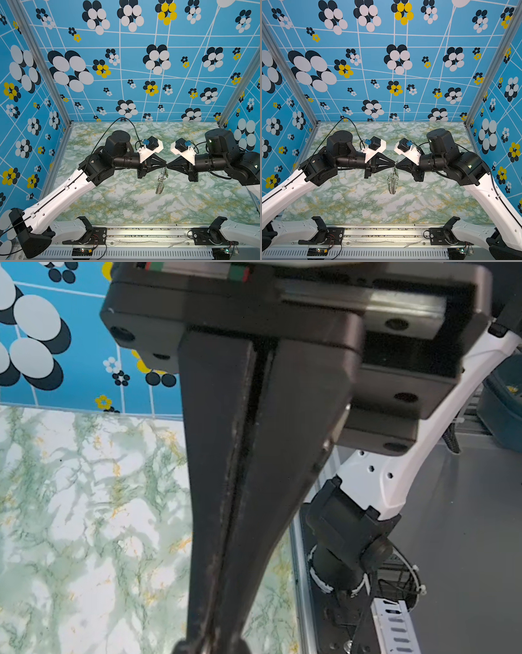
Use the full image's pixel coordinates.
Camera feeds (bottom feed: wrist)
In terms of depth, which comes first from the camera: point column 136, row 606 or point column 23, row 334? Answer: Point column 136, row 606
Which one is more distant from the lens: point column 50, row 447 or point column 8, row 567? Answer: Point column 50, row 447
Would you say point column 429, row 309 lies more than 8 centimeters from where the camera is? Answer: Yep
Find the distance between point column 208, row 523 and the camera. Answer: Around 11.5 centimeters
Depth reading at point column 255, row 458? Answer: Around 12.1 centimeters
Determine the distance from point column 8, row 567 to point column 136, row 606. Answer: Around 18.4 centimeters
what is distance between point column 255, row 458 and point column 23, row 334 Answer: Around 74.3 centimeters
If you measured straight from point column 208, row 523 to point column 50, row 447 with a ruler, what would you get? Answer: Around 66.8 centimeters
